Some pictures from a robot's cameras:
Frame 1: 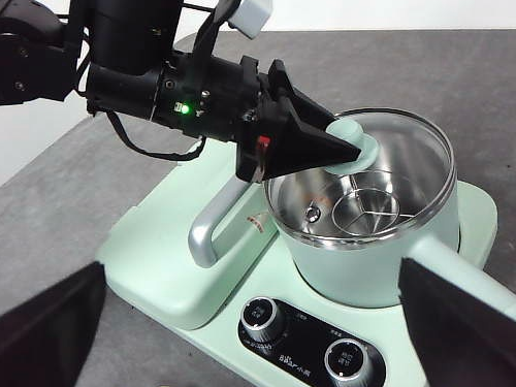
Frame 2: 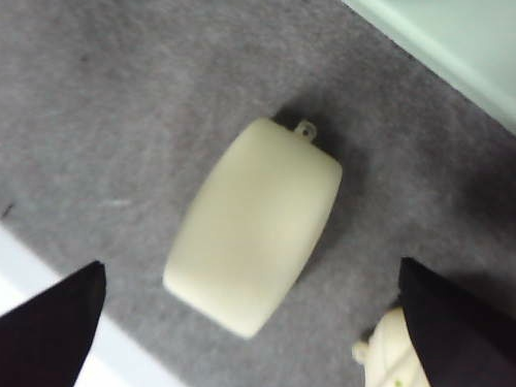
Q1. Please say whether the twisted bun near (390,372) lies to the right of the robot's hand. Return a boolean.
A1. True

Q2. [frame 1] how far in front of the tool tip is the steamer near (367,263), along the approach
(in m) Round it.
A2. The steamer near (367,263): 0.19 meters.

